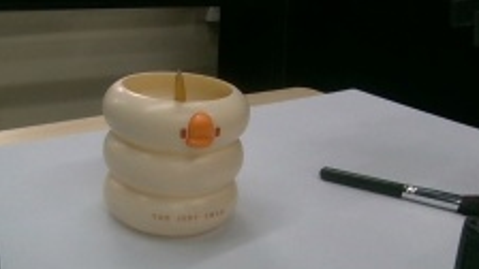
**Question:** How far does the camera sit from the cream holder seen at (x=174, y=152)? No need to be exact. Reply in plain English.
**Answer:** Around 30 centimetres.

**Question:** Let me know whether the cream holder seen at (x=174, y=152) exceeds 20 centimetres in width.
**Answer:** no

